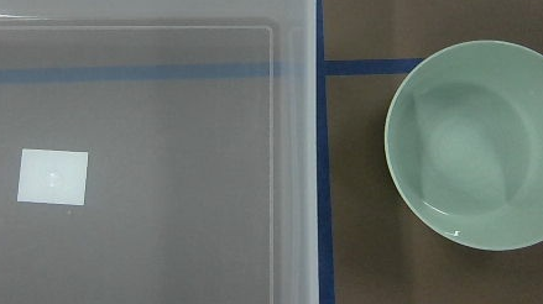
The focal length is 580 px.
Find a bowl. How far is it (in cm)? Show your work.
Pixel: (491, 142)
Edges: (466, 42), (518, 249)
Apparent span = √((518 - 466)² + (249 - 42)²) = 213 px
Actual span ≈ 12.2 cm
Depth = focal length · actual span / apparent span = 580 · 12.2 / 213 = 33.2 cm
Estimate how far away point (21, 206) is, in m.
0.378
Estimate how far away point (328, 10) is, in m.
0.384
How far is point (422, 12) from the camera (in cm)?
38.1
